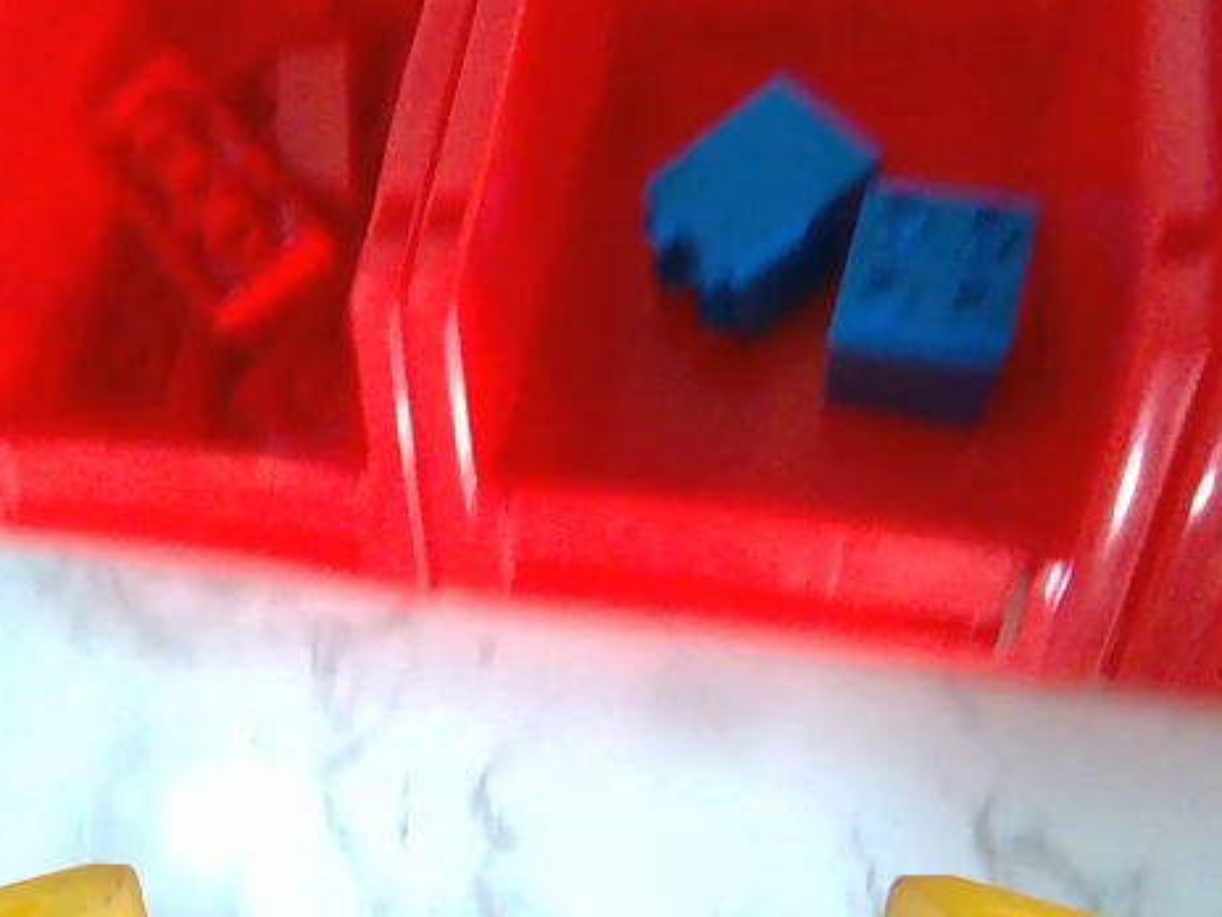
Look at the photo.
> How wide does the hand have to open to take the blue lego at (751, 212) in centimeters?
5 centimeters
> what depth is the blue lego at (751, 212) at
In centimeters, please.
21 centimeters
